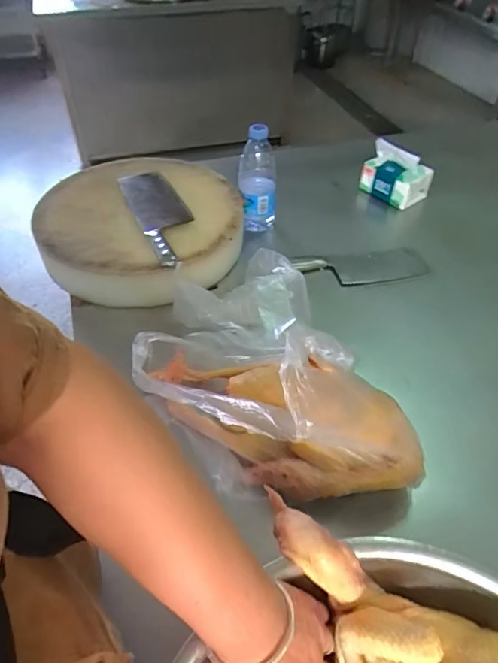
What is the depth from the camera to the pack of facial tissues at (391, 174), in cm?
99.2
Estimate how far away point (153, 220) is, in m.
0.833
